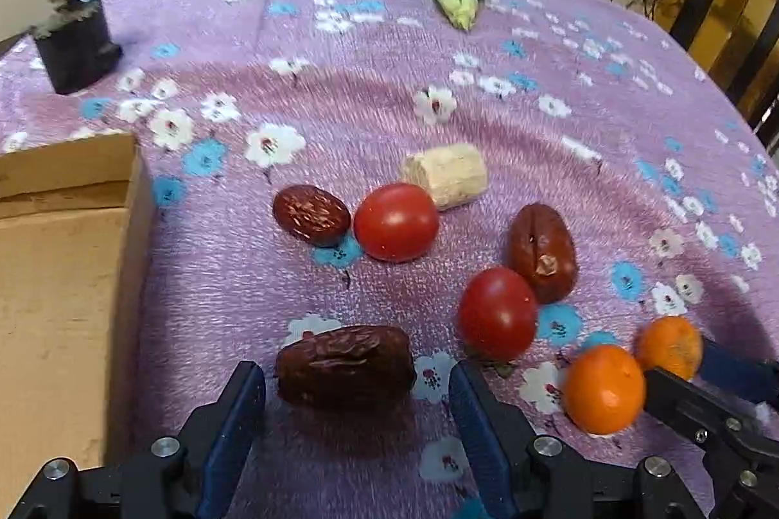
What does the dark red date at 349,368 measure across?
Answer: 2.5 centimetres
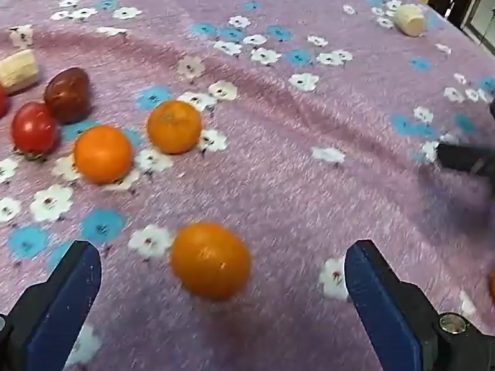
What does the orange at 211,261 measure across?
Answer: 3.8 centimetres
